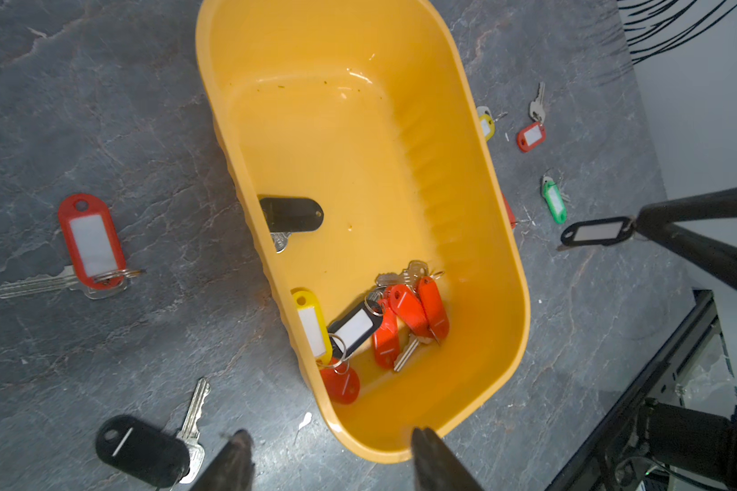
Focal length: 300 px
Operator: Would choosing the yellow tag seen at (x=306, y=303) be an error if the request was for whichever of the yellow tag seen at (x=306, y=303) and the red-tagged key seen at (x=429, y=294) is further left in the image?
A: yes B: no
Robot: B
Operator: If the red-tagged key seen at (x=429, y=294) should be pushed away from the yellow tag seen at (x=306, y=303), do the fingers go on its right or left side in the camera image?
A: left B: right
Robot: A
